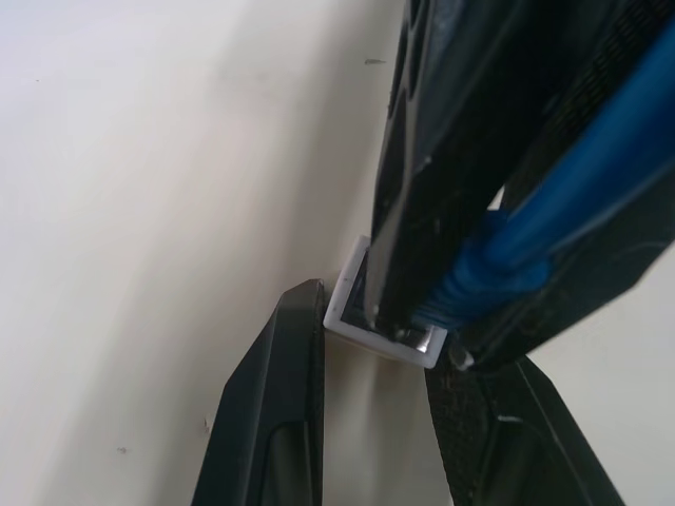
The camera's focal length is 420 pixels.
Prompt: What distance is the spot at pixel column 281, row 324 from the camera at?
a. 0.113 m b. 0.076 m
Response: b.

Prompt: What depth does the camera see the spot at pixel column 187, row 370 at?
a. 0.032 m b. 0.055 m c. 0.019 m d. 0.095 m
Response: d.

Prompt: Give the depth of the spot at pixel column 215, row 51 relative to the camera.
a. 0.128 m b. 0.213 m
Response: a.

Prompt: What's the camera's distance to the spot at pixel column 362, row 60?
a. 0.069 m b. 0.132 m
Response: b.

Prompt: Check whether the distance from the camera to the spot at pixel column 404, row 406 is below 0.06 m.
a. No b. Yes
Response: a.

Prompt: how far apart the spot at pixel column 187, row 370 and the spot at pixel column 215, row 51
a. 0.021 m b. 0.010 m c. 0.045 m d. 0.096 m
Response: d.

